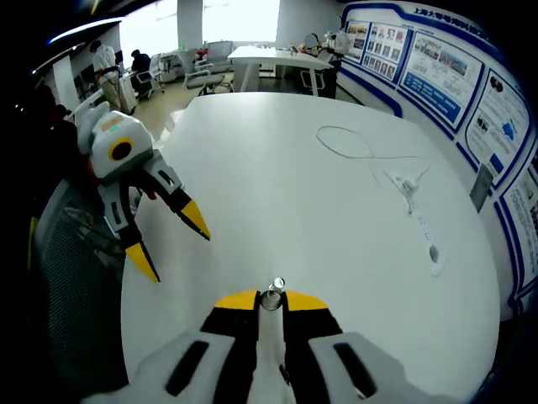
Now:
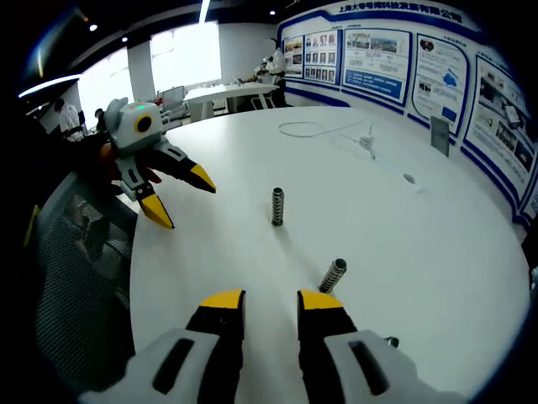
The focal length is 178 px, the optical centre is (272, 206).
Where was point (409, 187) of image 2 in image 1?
[430, 263]
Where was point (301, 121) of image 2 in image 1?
[346, 127]
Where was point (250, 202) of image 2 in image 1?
[247, 251]
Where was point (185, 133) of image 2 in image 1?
[210, 107]
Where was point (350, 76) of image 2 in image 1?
[410, 79]
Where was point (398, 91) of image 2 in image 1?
[454, 115]
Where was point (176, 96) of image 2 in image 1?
[224, 49]
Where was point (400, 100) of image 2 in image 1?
[454, 125]
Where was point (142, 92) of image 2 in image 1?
[188, 39]
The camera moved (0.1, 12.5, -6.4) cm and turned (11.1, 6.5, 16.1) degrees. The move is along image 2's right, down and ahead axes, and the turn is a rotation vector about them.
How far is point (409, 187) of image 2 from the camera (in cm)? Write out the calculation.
Match in image 1: (430, 263)
Lens distortion: too large to triangulate
Depth: about 31.7 cm
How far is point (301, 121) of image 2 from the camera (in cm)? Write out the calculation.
Match in image 1: (346, 127)
Lens distortion: too large to triangulate
Depth: about 60.8 cm
